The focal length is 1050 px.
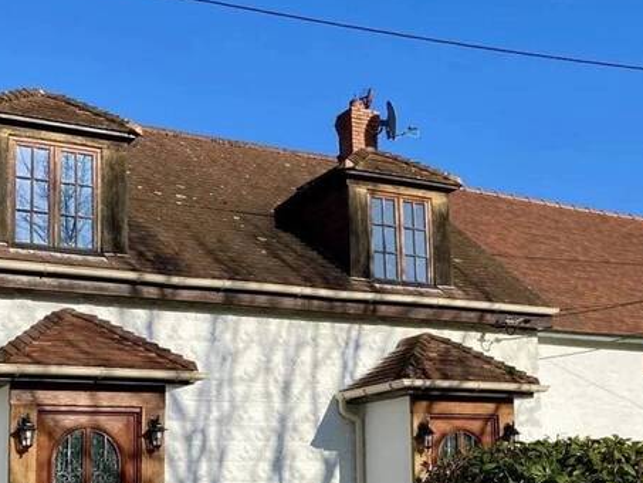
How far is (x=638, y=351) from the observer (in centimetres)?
1710

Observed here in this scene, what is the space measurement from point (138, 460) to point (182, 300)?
2.26 meters

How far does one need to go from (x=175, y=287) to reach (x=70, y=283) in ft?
4.08

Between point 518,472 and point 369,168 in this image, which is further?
point 369,168

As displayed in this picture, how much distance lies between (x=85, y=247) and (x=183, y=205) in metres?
2.35

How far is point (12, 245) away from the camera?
1248cm

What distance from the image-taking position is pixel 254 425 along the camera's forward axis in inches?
519

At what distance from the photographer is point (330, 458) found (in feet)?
44.4

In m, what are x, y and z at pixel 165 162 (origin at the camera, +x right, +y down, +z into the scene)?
(-2.32, -1.15, 16.37)

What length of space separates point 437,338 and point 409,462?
2.16 meters

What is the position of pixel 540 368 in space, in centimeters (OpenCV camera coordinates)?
(345, 199, 1623)

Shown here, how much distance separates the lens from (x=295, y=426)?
44.0 ft

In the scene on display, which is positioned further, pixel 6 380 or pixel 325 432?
pixel 325 432

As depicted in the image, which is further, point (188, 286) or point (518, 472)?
point (188, 286)

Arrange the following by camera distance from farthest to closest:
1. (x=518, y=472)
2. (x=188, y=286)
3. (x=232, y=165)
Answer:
(x=232, y=165), (x=188, y=286), (x=518, y=472)

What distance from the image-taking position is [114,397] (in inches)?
455

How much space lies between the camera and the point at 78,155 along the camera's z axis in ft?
43.2

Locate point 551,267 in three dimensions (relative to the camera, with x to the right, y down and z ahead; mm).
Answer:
(4133, 463, 18630)

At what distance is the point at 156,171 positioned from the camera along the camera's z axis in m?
15.9

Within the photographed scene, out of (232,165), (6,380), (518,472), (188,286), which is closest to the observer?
(518,472)

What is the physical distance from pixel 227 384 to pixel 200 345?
582mm

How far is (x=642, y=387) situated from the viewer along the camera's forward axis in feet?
55.7

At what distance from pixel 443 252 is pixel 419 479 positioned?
29.4ft
